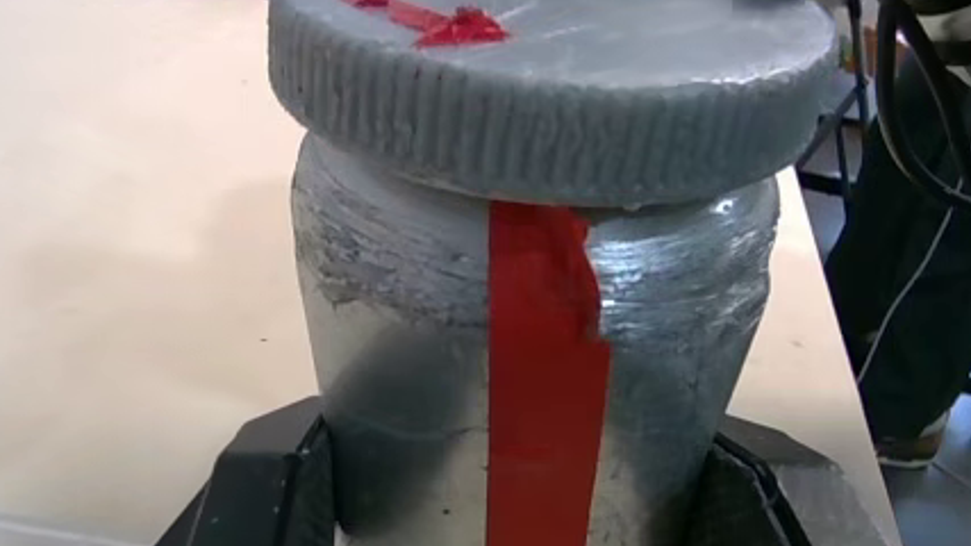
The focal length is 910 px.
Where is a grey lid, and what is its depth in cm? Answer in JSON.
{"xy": [656, 76], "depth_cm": 6.1}
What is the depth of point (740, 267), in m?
0.070
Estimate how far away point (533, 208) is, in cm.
6.4
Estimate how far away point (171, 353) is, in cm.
29.0
